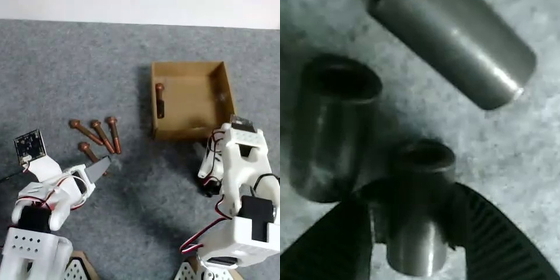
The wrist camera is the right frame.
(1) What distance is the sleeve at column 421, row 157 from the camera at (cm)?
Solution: 11.0 cm
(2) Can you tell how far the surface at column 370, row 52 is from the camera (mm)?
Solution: 97 mm
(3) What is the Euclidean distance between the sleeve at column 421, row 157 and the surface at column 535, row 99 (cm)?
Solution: 3.4 cm
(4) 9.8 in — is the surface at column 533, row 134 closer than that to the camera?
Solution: yes
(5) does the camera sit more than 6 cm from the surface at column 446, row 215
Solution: yes
